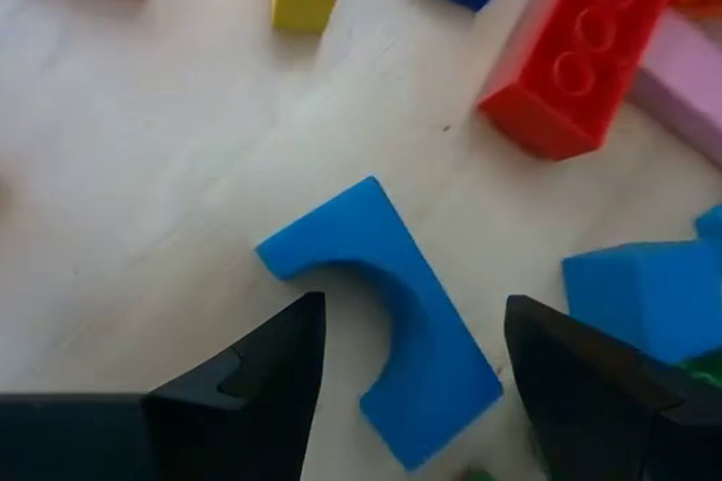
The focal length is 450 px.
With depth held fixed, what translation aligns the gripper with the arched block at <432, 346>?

Right by 7 mm, down by 7 mm

